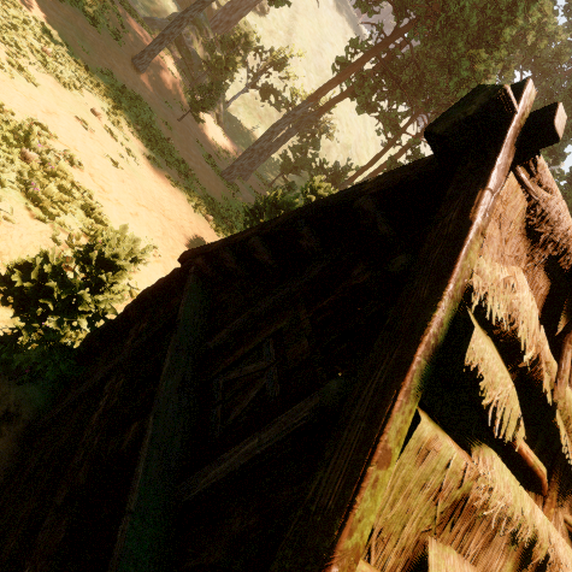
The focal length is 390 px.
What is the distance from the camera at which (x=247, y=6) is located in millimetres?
34553

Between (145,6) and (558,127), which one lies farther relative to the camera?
(145,6)

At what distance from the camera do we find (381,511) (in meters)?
1.81

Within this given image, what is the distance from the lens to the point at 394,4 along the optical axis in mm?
23059

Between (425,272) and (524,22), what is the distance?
31.2 metres

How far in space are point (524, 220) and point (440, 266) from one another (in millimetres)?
1211

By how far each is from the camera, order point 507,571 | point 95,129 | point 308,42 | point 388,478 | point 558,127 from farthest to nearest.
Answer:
point 308,42, point 95,129, point 558,127, point 507,571, point 388,478

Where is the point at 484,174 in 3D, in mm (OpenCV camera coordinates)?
(1409, -787, 2742)

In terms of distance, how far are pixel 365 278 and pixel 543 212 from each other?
5.17ft

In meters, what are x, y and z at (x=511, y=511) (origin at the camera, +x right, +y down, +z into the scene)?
(1.32, 1.33, 2.18)

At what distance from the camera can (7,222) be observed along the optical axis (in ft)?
25.8

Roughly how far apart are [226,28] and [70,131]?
28.3 metres

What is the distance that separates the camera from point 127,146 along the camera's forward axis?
57.0 ft

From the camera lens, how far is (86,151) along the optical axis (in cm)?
1304

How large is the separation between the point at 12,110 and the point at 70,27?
35.6 ft

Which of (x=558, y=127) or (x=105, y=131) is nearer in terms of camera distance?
(x=558, y=127)

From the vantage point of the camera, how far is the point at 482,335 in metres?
2.19

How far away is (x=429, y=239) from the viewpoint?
105 inches

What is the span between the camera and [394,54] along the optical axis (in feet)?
93.4

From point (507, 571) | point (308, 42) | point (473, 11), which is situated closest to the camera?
point (507, 571)

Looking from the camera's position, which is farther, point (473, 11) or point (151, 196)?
point (473, 11)

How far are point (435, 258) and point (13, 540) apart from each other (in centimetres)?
529

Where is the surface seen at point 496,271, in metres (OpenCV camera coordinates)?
(1.43, -0.09, 2.60)
